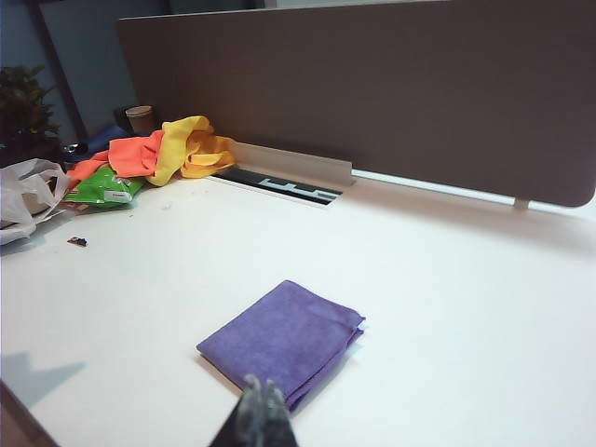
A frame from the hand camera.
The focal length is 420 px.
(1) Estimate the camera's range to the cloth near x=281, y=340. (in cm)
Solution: Looks like 52.4 centimetres.
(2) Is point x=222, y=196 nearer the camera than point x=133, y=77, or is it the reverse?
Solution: Point x=222, y=196 is nearer the lens.
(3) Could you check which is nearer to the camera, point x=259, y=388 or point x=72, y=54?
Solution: point x=259, y=388
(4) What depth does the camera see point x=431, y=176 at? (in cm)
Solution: Around 81.2 centimetres.
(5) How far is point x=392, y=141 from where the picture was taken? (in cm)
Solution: 81.9 centimetres from the camera.
